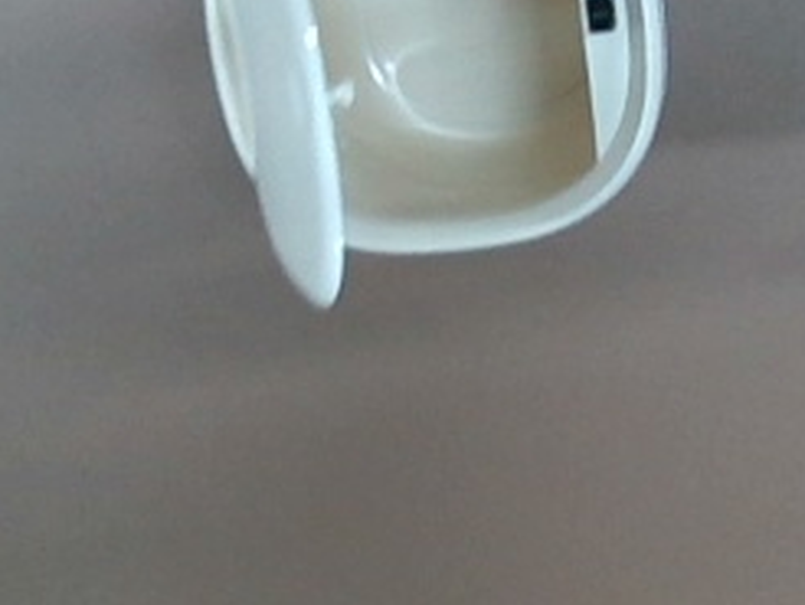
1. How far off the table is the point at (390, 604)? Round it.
0 centimetres
